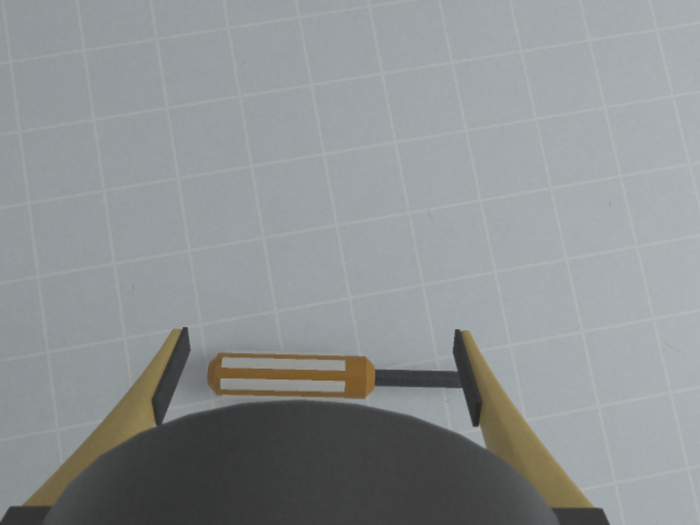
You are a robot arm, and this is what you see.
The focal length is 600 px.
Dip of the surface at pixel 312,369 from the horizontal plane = 9°
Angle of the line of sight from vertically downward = 6°
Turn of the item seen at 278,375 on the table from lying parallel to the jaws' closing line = 1°
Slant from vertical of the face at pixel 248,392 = 39°
